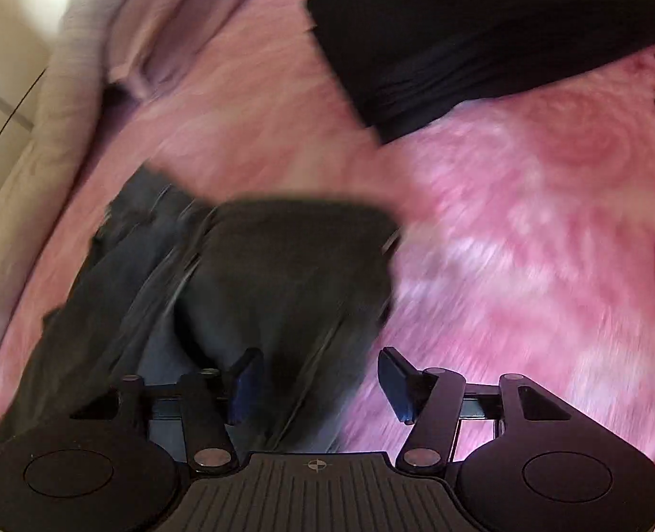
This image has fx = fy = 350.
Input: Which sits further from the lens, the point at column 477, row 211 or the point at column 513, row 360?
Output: point at column 477, row 211
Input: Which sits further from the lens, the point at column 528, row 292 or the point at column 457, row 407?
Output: point at column 528, row 292
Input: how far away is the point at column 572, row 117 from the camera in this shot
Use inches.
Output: 7.9
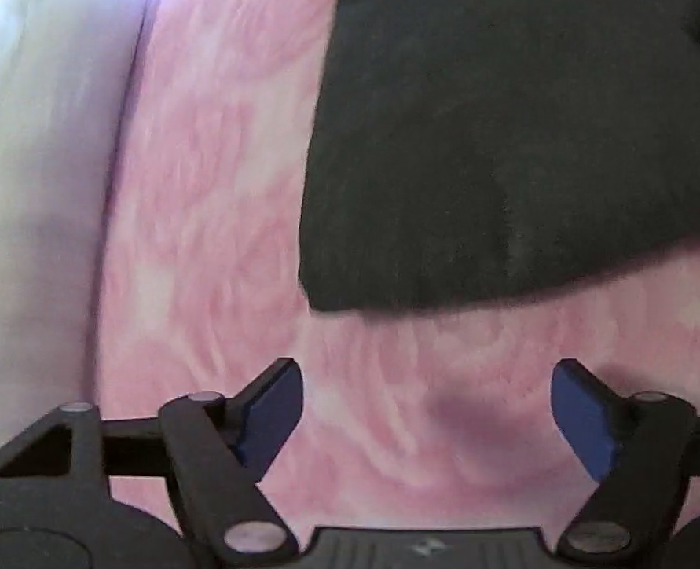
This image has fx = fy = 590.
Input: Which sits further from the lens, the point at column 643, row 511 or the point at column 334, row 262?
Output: point at column 334, row 262
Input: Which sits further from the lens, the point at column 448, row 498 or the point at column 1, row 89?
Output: point at column 1, row 89
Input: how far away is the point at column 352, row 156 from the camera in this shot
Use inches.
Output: 9.1
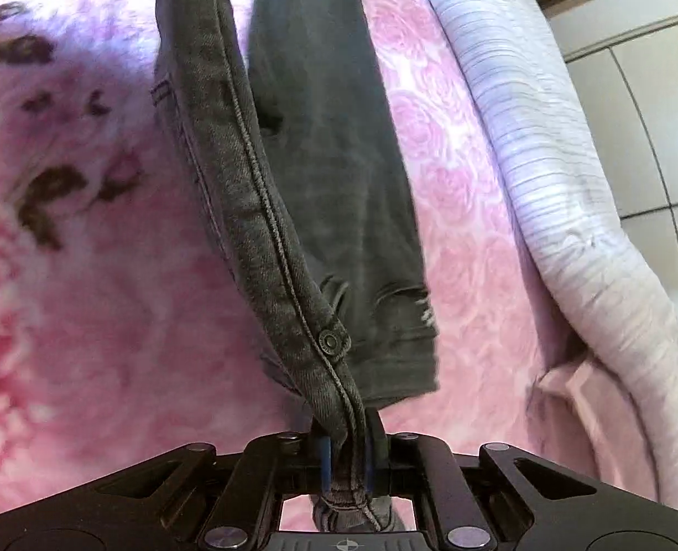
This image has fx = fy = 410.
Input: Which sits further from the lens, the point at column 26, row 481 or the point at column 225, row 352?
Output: point at column 225, row 352
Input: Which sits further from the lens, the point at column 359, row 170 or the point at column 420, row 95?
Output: point at column 420, row 95
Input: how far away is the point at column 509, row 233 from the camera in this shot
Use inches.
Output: 25.6
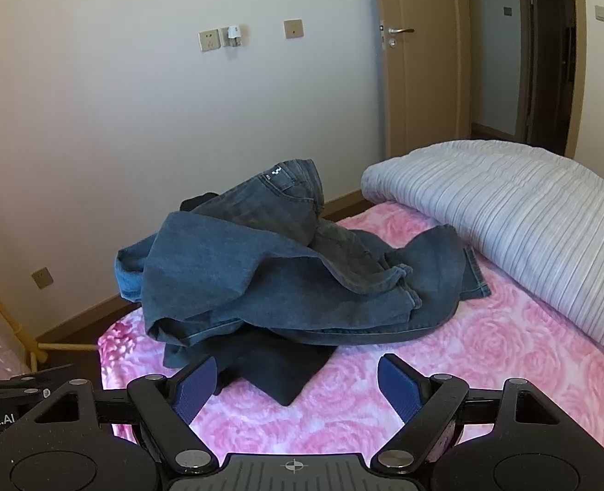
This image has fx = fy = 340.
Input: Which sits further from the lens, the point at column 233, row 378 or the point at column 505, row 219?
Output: point at column 505, row 219
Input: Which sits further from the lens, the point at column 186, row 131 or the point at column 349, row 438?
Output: point at column 186, row 131
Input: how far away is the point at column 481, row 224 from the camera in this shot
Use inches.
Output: 28.0
